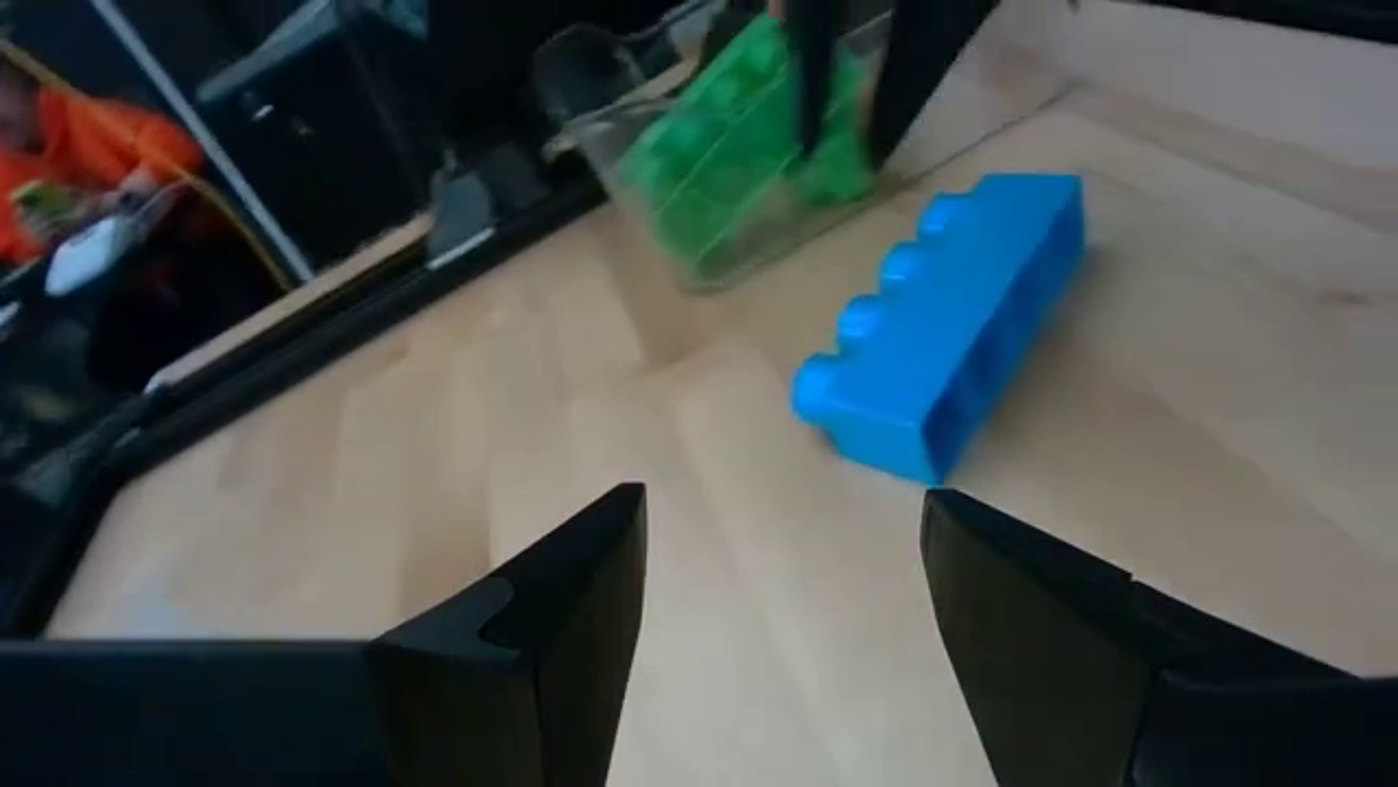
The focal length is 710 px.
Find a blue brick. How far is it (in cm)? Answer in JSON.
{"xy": [933, 337], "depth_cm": 23.2}
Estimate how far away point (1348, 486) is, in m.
0.182
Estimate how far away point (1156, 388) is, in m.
0.224
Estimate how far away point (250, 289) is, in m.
2.127
